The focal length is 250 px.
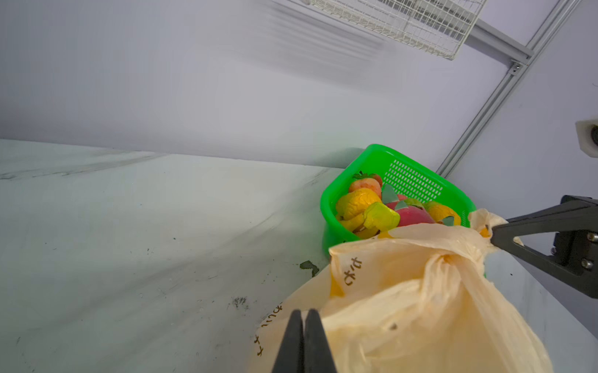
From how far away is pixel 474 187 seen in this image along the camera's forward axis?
771mm

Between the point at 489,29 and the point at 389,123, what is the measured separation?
11.06 inches

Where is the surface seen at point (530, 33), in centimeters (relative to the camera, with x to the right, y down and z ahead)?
(59.6, -36.9, 61.6)

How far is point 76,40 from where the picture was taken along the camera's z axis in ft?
1.235

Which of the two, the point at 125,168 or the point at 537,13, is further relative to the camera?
the point at 537,13

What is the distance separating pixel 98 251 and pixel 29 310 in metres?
0.077

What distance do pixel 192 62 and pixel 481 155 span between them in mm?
828

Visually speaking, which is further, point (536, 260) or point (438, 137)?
point (438, 137)

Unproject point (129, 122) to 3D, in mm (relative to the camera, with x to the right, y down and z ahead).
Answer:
(-312, -110, 466)

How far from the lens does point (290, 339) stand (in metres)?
0.077

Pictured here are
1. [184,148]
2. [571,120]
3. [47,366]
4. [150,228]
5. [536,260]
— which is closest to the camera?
[536,260]

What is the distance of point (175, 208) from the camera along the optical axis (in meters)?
0.407

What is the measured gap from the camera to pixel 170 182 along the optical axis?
17.51 inches

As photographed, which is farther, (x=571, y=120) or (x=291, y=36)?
(x=571, y=120)

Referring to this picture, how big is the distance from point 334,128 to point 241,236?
34.9 centimetres

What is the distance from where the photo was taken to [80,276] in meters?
0.295

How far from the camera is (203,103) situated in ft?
1.592

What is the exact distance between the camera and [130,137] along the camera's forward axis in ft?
1.581

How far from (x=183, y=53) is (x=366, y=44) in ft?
1.155

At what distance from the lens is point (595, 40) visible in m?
0.546

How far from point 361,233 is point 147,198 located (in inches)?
13.34

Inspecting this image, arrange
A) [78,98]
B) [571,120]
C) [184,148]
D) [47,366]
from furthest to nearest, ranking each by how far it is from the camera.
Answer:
[571,120], [184,148], [78,98], [47,366]

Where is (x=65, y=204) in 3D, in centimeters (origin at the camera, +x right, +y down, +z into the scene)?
(-32.4, 2.3, 35.6)
